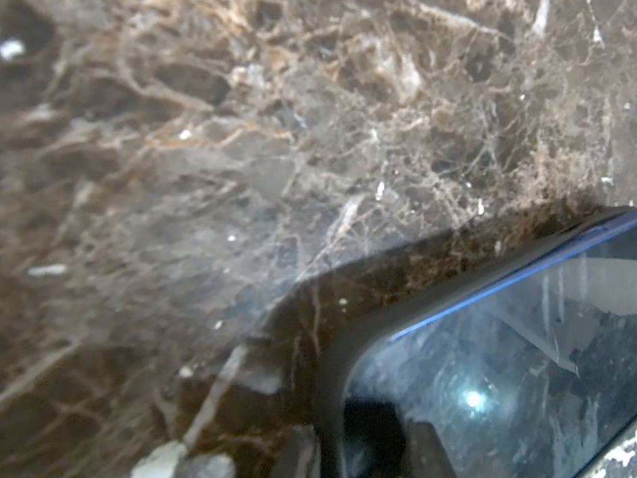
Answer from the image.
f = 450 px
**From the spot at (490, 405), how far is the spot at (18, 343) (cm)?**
I get 10.3cm.

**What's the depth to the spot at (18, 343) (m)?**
About 0.077m.

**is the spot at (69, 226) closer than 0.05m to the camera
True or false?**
False.

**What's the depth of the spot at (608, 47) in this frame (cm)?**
Roughly 15.6cm.

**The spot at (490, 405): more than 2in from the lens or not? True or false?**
True.

